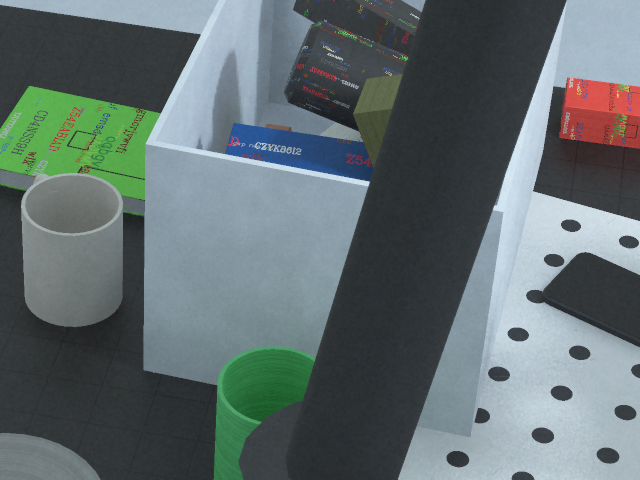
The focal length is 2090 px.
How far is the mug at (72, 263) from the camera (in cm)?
166.7
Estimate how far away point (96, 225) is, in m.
1.695
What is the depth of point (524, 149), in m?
1.571
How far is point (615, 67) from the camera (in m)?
3.195
